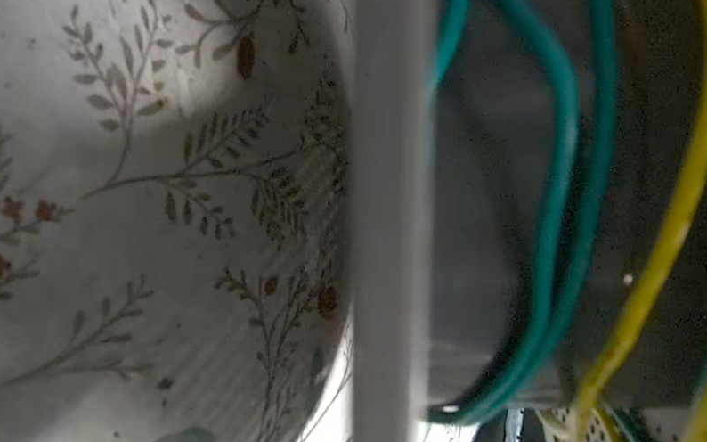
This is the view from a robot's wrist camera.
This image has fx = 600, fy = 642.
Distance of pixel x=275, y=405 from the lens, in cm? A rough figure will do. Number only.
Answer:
18
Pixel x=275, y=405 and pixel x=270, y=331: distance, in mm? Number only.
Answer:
22
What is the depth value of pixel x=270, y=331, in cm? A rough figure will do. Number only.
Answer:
18
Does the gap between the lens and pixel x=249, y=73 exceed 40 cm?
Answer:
No.
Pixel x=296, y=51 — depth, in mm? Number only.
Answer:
190
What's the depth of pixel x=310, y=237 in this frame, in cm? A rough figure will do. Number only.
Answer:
20
